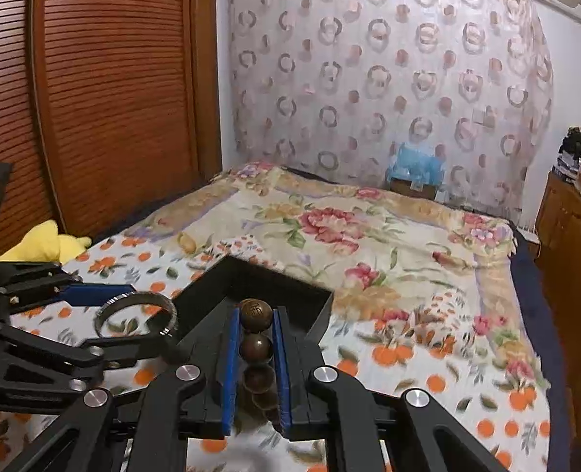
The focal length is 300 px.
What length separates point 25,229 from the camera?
2.198 feet

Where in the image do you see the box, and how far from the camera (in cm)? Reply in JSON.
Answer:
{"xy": [277, 289], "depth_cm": 31.2}

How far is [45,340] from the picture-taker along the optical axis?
0.106 metres

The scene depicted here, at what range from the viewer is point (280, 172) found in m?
1.468

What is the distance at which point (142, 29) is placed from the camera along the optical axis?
2.742 feet

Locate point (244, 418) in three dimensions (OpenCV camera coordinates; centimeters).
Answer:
(-3.6, 15.6, 22.0)

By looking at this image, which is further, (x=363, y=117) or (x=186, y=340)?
(x=363, y=117)

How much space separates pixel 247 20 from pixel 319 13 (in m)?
0.548

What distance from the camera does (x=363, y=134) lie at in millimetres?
1927

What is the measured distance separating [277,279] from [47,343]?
8.99 inches

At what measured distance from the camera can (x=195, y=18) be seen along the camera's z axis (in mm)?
1041

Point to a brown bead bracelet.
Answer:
(256, 332)

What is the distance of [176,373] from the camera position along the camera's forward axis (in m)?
0.073

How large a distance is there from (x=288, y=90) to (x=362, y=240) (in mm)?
1435

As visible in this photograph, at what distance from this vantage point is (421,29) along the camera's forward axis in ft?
4.676

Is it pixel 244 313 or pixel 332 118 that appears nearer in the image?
pixel 244 313

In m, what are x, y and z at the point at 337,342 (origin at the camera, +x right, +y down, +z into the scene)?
(0.051, 0.110, 0.297)

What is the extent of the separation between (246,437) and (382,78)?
79.23 inches

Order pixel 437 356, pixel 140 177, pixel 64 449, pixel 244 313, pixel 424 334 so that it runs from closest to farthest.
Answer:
pixel 64 449
pixel 244 313
pixel 437 356
pixel 424 334
pixel 140 177
